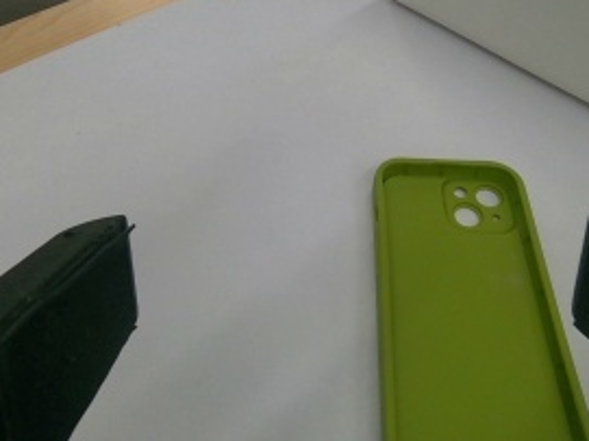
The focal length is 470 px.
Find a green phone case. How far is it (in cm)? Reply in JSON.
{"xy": [481, 394], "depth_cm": 18.6}
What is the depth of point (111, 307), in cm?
8.0
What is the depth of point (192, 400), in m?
0.19
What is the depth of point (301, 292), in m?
0.21
